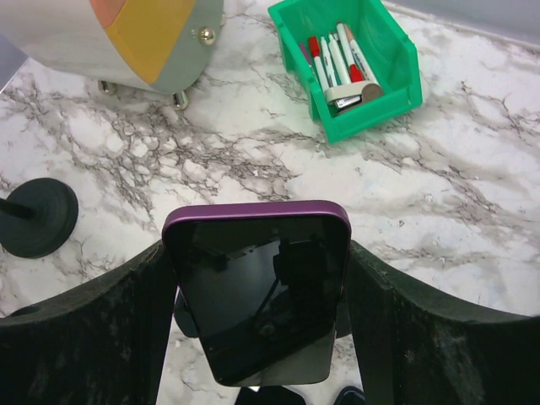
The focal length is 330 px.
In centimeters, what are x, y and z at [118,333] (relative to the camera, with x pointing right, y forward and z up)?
(-4.1, 8.7, -3.4)

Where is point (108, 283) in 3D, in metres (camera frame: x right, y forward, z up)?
(-0.047, 0.094, -0.022)

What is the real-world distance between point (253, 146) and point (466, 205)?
264 mm

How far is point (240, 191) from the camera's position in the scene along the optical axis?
1.373 feet

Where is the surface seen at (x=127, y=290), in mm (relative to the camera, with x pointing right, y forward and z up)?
(-41, 93, -24)

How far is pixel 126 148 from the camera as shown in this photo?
465 millimetres

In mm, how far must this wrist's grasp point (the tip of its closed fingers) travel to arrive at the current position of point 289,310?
32

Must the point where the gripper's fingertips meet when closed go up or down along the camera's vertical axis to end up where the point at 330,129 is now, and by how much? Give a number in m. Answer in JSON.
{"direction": "up", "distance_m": 0.106}

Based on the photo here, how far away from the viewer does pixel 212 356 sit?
16.9 cm

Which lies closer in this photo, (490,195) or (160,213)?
(490,195)

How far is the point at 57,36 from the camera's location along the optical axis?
1.083ft

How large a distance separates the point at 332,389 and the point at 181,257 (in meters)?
0.28

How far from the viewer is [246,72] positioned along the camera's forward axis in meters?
0.47

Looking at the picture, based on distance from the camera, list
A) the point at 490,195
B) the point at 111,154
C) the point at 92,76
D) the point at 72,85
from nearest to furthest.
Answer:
the point at 490,195 < the point at 92,76 < the point at 111,154 < the point at 72,85

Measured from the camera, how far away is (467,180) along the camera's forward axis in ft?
1.25

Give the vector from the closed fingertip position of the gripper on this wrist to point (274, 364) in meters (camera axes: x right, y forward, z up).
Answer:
(0.007, 0.025, -0.065)

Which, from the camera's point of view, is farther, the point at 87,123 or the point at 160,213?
the point at 87,123

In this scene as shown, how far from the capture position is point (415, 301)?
78 mm

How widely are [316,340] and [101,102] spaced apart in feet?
1.61

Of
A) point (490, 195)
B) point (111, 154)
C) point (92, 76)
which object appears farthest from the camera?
point (111, 154)

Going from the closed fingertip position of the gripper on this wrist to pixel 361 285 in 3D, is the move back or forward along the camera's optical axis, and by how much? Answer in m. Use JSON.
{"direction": "back", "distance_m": 0.036}

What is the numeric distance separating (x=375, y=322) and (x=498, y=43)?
0.49 metres

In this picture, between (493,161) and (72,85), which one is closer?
(493,161)

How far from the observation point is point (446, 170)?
0.39 m

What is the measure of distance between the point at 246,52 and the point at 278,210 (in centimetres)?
42.9

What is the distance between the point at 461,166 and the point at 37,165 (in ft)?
1.89

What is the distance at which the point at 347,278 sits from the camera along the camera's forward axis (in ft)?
0.44
